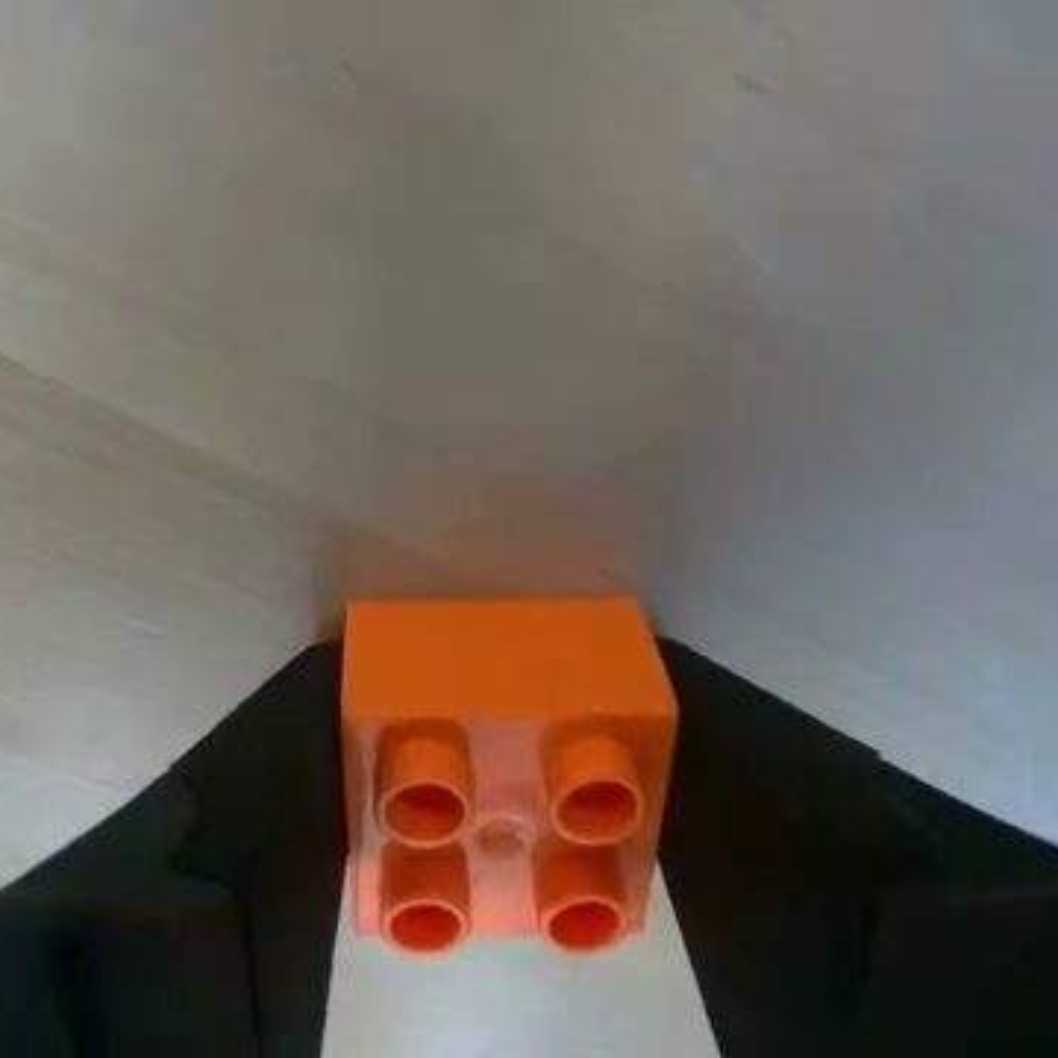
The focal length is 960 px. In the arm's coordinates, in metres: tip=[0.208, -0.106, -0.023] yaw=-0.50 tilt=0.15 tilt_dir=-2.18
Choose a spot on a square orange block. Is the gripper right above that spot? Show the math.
Square orange block: pixel (509, 771)
Where the gripper would land: (488, 689)
Gap right in the picture ≈ 0.001 m
Gap up in the picture ≈ 0.007 m, ignoring height (the point only appears below the landing spot because of the viewpoint)
Picture right, in the arm's axes = (cos(yaw), sin(yaw)) = (cos(-0.50), sin(-0.50)) = (0.878, -0.479)
Picture up, in the arm's axes = (-sin(yaw), cos(yaw)) = (0.479, 0.878)
Move = gap right * picture right + gap up * picture up = 0.001 * (0.878, -0.479) + 0.007 * (0.479, 0.878) = (0.004, 0.006) m
Target = tip + move = (0.208, -0.106) + (0.004, 0.006) = (0.212, -0.100) m
Distance to move = sqrt(0.004^2 + 0.006^2) = 0.007 m
Lined up (within 0.02 m)? 0.007 < 0.02, so yes
